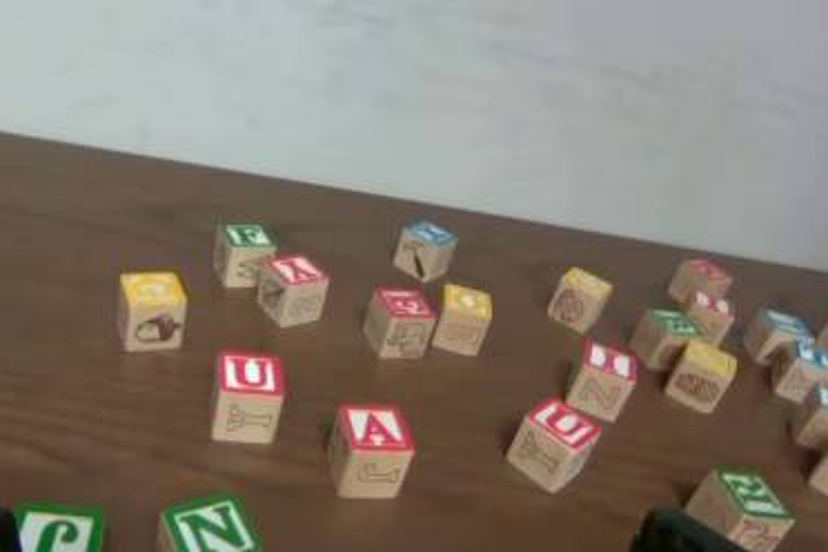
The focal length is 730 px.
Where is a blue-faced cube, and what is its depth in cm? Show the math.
Pixel: (809, 363)
Edge pixels: (795, 400), (818, 347)
Size in the image = sqrt((818 - 795)^2 + (400 - 347)^2) = 58 px
Physical size: about 3.9 cm
Distance = focal length * physical size / size in the image = 730 * 3.9 / 58 = 49.1 cm
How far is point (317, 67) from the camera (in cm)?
57.5
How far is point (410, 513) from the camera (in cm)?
33.0
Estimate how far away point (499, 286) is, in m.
0.54
